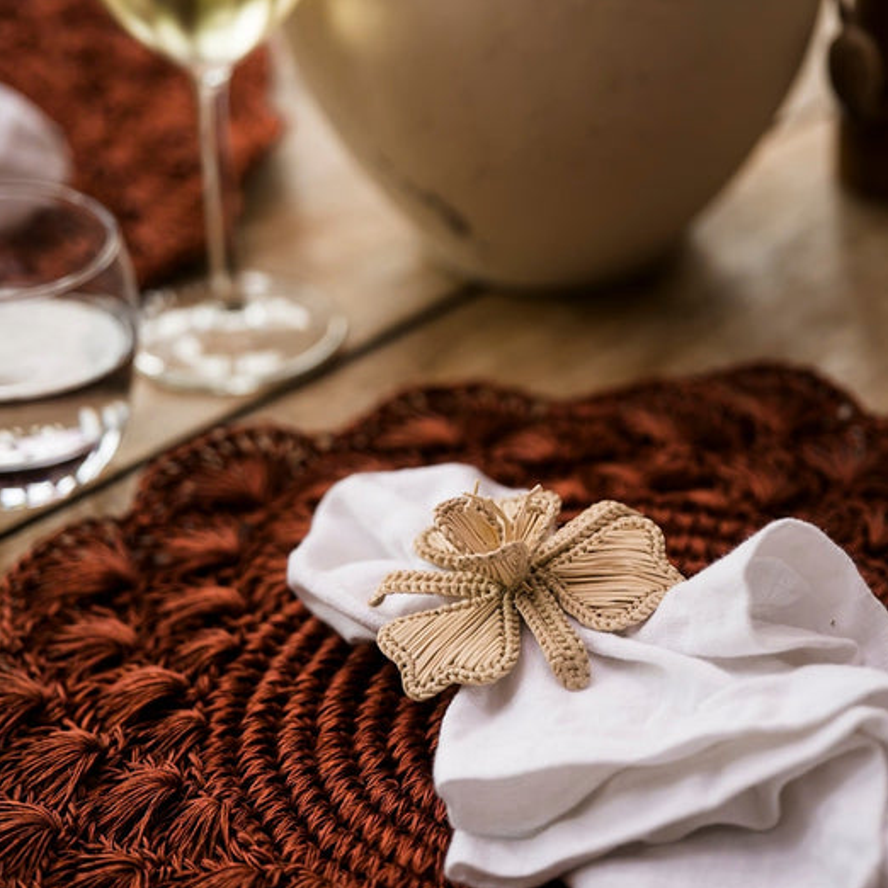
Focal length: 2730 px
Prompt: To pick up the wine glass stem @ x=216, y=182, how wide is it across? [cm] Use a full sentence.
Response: The wine glass stem @ x=216, y=182 is approximately 0.9 centimeters in width.

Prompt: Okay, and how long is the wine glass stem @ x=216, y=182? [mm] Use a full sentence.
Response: Measured along its longest side, the wine glass stem @ x=216, y=182 is about 87 millimeters.

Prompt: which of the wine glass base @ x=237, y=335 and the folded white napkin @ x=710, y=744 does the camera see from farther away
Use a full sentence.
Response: Of the wine glass base @ x=237, y=335 and the folded white napkin @ x=710, y=744, the more remote from the camera is the wine glass base.

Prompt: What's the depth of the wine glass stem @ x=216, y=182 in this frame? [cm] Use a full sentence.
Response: Along the camera's viewing axis, the wine glass stem @ x=216, y=182 is 100.3 centimeters out.

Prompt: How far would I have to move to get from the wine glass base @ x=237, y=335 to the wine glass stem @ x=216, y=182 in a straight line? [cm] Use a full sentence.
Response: The 3D distance between the wine glass base @ x=237, y=335 and the wine glass stem @ x=216, y=182 comes to 5.7 centimeters.

